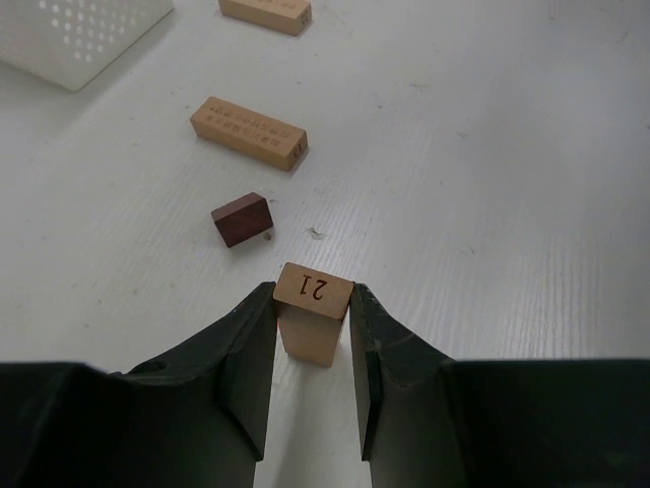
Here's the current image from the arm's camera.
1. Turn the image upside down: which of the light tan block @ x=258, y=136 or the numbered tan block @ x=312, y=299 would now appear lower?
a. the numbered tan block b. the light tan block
b.
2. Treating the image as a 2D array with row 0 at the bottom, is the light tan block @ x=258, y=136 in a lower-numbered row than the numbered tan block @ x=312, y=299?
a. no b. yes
a.
